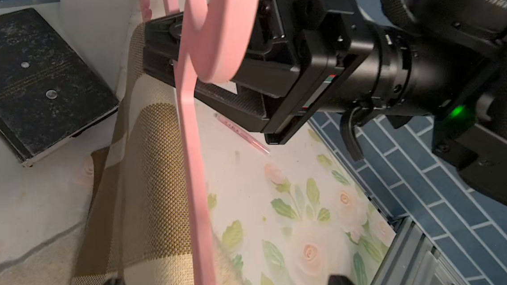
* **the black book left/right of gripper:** left
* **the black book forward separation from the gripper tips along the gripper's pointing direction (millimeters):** 331
